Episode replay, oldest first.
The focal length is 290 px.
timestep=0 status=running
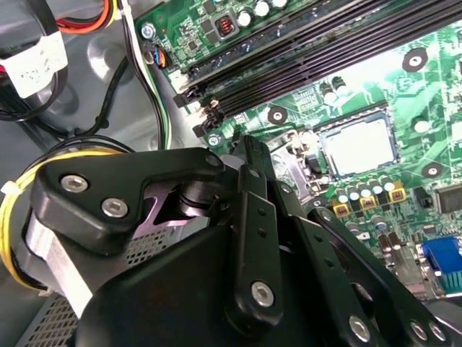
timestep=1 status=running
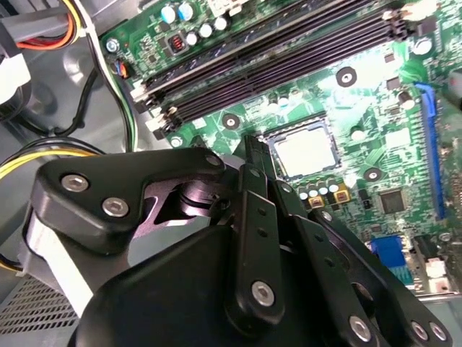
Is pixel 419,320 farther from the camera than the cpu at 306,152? Nope
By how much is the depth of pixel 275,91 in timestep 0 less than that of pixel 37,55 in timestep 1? 3.1 cm
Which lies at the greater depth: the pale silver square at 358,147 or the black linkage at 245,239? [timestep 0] The pale silver square
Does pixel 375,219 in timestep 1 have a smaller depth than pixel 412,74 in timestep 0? Nope
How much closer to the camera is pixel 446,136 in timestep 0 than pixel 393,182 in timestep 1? 3.5 cm
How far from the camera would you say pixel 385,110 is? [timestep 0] Approx. 15.9 cm
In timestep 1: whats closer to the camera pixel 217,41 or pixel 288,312 Pixel 288,312
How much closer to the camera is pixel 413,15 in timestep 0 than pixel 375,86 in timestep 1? 3.4 cm
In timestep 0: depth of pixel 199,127 Approx. 16.1 cm
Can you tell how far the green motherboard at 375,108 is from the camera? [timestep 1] Approx. 17.2 cm
